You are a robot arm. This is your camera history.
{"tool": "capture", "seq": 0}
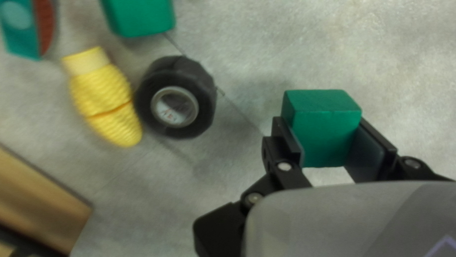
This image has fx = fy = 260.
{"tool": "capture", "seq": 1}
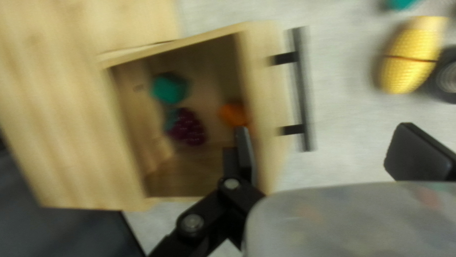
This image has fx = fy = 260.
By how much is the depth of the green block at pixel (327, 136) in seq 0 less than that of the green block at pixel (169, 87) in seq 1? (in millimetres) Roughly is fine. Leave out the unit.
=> 202
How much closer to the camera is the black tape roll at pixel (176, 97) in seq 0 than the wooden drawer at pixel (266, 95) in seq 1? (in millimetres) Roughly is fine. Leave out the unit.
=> 52
